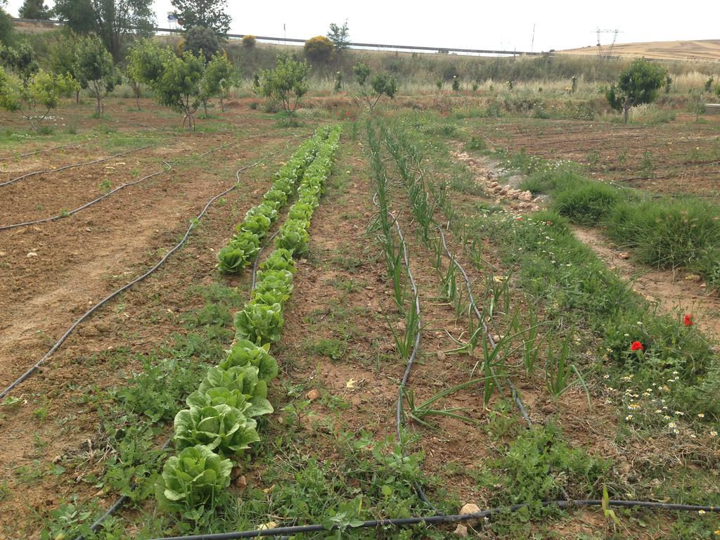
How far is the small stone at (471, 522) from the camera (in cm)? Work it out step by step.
Edges: (468, 503), (468, 527)
True size ≈ 11.6 cm
Size in pixels = 527 − 503 = 24 px
Focal length ≈ 480 px
Depth = focal length × true size / size in pixels = 480 × 11.6 / 24 = 232.0 cm
